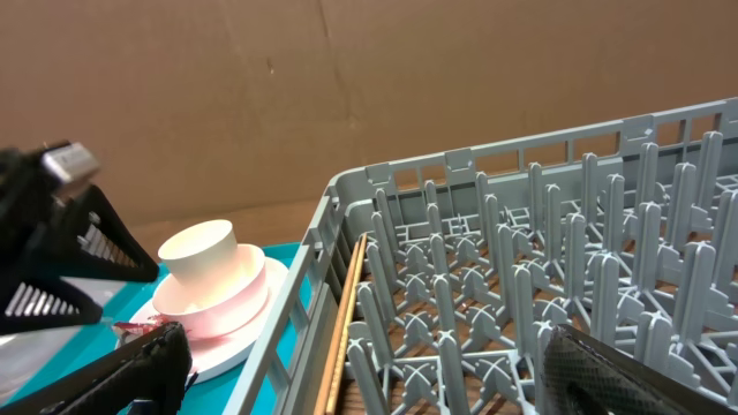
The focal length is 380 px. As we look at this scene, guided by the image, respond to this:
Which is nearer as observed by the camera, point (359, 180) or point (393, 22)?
point (359, 180)

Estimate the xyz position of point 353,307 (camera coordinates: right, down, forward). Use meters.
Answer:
(-0.011, 0.093, 0.345)

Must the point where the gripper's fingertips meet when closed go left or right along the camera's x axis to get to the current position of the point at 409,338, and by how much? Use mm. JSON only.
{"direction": "right", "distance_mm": 37}

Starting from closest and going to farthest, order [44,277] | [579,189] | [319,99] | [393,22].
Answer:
[44,277], [579,189], [393,22], [319,99]

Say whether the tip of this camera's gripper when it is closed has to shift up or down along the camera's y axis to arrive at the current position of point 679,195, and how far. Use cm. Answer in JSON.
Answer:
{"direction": "up", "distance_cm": 4.4}

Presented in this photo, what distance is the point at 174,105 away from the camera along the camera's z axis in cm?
63.3

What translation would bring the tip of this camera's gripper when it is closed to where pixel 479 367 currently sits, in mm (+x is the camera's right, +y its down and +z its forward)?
(83, 82, 176)

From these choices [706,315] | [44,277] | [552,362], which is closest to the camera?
[552,362]

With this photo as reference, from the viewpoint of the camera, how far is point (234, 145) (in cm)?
64.9

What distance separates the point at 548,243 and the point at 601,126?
134mm

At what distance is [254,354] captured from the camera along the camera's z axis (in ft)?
0.718

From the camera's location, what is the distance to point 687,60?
48.1 cm

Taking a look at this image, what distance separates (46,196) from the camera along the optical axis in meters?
0.239

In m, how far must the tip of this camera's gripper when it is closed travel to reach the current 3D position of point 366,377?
0.149

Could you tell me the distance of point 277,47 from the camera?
1.833 feet

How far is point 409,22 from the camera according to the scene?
51.3cm

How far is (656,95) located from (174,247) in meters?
0.637

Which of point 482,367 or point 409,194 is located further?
point 409,194

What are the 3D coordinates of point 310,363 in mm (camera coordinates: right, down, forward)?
(-40, 114, 269)

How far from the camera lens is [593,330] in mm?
257

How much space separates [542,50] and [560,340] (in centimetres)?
51.7

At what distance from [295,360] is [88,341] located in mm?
326

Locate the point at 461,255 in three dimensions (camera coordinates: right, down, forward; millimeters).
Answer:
(101, 52, 394)

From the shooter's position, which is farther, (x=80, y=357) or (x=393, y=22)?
(x=393, y=22)

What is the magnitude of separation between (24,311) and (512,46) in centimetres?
58.2

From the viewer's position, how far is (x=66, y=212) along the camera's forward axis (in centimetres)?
22.8

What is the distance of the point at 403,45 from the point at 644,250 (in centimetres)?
39.0
